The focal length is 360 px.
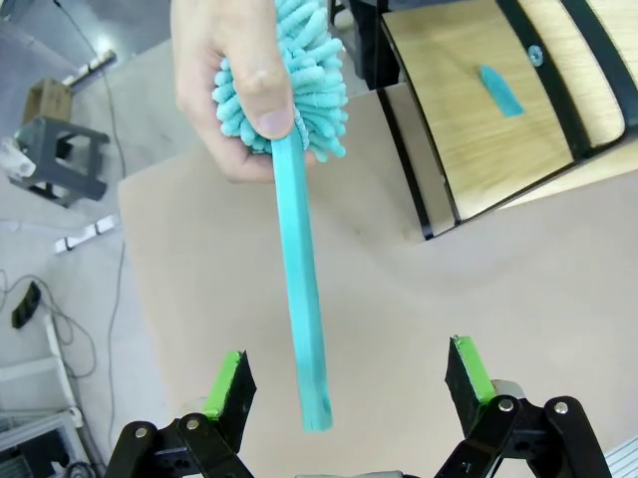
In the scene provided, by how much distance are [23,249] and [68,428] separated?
3.454 ft

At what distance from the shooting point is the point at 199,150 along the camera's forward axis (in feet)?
1.512

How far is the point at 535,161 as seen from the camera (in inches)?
10.03

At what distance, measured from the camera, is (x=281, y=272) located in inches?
17.26

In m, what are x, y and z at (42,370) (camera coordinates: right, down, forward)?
(-1.442, 0.595, 1.358)

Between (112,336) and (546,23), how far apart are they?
180.1 centimetres

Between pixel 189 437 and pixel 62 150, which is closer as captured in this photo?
pixel 189 437

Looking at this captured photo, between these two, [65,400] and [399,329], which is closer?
[399,329]

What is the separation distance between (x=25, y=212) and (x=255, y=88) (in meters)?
2.339

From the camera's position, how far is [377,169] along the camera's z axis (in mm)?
432

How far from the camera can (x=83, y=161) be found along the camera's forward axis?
60.33 inches

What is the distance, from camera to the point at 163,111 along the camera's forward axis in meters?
1.521

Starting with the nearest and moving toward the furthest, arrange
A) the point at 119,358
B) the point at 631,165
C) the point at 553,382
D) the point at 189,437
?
the point at 189,437
the point at 631,165
the point at 553,382
the point at 119,358

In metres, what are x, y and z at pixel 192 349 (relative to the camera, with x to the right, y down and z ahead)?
(-0.178, 0.127, 0.449)

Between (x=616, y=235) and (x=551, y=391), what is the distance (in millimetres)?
234

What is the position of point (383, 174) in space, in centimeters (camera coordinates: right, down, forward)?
(6.9, -9.7, 43.1)

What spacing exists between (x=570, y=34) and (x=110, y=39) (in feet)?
7.497

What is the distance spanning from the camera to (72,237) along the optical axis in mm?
1497

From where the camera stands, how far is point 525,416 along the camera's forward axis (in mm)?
88

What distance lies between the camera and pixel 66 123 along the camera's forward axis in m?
1.279

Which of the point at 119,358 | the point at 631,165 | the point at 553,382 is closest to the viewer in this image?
the point at 631,165

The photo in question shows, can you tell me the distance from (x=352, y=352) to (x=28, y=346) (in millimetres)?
2123

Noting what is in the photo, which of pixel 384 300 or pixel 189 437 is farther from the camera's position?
pixel 384 300
